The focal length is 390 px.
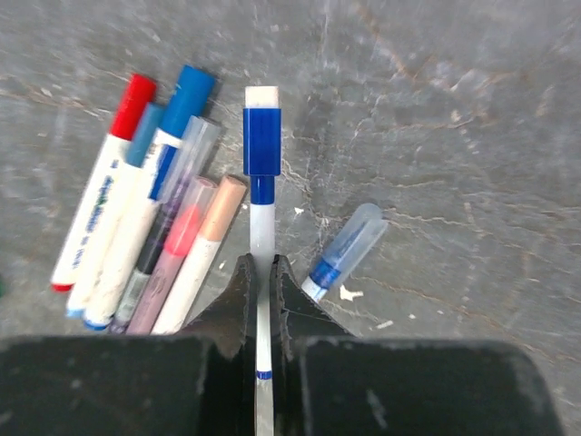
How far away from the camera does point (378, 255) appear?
0.18 metres

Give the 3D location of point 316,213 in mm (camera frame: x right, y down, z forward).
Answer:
(12, -2, 185)

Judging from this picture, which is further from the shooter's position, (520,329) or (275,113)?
(520,329)

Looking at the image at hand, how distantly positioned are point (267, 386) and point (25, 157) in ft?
0.64

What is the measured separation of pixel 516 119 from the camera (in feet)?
0.54

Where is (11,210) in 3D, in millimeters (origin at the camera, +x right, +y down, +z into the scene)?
(-156, -4, 211)

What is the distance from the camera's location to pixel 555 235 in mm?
171

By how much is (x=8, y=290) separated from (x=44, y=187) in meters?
0.07

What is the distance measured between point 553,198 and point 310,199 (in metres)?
0.10

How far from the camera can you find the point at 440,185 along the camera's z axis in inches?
6.85

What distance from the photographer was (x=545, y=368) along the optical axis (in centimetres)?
18.1

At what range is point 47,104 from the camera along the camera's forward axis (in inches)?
7.72

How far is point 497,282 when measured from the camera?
17.8 centimetres

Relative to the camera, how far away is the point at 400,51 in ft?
0.55

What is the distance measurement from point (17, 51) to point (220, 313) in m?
0.20

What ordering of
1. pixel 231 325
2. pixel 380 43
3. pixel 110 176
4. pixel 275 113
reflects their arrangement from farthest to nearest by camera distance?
pixel 110 176 → pixel 380 43 → pixel 275 113 → pixel 231 325

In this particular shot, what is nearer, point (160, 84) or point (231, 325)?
point (231, 325)
